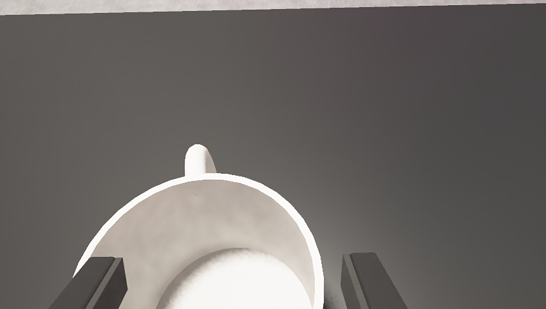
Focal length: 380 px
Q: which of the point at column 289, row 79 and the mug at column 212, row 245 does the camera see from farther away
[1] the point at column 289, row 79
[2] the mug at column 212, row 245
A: 1
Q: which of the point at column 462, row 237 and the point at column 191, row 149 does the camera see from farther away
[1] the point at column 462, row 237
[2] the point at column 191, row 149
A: 1
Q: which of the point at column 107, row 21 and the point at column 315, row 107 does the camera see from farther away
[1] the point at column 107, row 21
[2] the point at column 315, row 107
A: 1
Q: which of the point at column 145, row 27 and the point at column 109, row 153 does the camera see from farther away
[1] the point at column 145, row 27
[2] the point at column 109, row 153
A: 1
